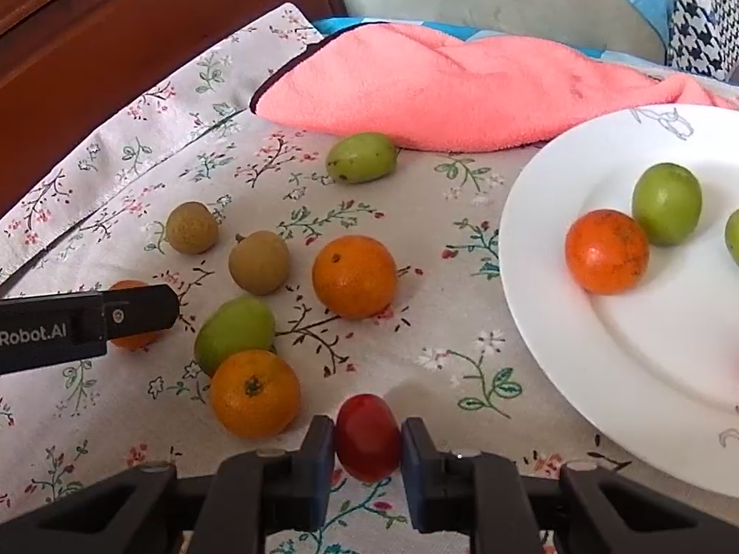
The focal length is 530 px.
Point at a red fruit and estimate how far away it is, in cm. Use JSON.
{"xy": [369, 447], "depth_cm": 13.3}
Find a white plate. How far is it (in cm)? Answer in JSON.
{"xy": [650, 360], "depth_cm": 16.3}
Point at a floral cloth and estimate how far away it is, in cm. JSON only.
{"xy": [444, 354], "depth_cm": 19.2}
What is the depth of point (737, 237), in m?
0.167
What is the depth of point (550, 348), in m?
0.168
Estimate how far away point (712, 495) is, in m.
0.132
